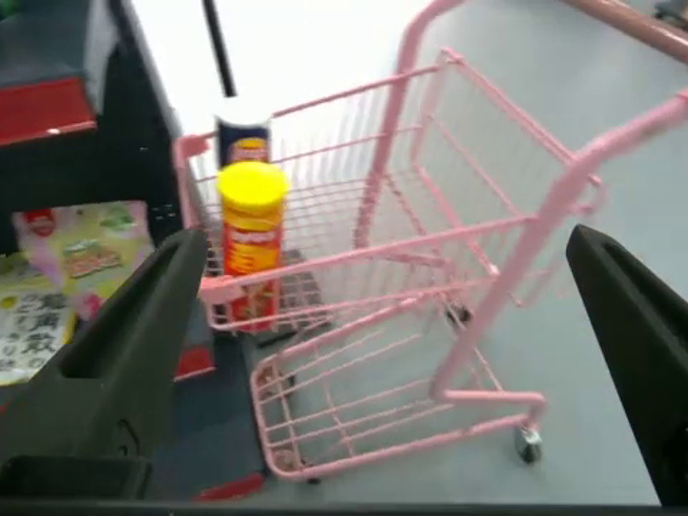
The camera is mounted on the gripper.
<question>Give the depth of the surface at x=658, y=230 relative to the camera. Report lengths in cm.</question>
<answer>161.1</answer>
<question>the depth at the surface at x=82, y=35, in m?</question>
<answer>0.447</answer>
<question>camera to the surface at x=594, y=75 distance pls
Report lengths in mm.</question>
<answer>2377</answer>
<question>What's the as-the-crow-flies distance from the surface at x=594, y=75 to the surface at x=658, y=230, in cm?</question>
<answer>113.9</answer>
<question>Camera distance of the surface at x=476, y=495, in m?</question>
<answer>1.053</answer>
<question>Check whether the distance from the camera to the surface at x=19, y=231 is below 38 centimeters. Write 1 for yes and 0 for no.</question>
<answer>0</answer>
